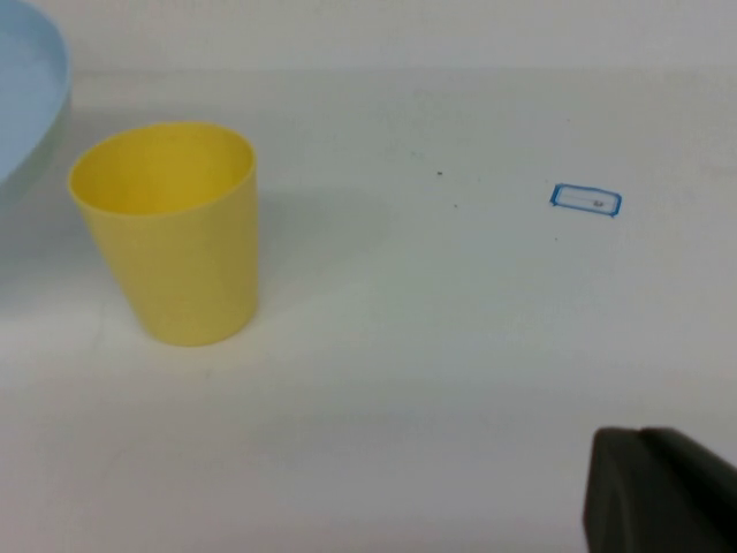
the cup near x=172, y=230 depth from viewpoint ... 26.9 centimeters
the point at x=579, y=309 distance from the cup near x=172, y=230 ... 18.4 centimeters
Euclidean the point at x=242, y=361–the point at x=152, y=136 ... 11.5 centimeters
true distance the point at x=144, y=161 to the point at x=684, y=239 ... 27.0 centimeters
Euclidean distance the point at x=697, y=75 to the point at x=340, y=233 ... 29.7 centimeters
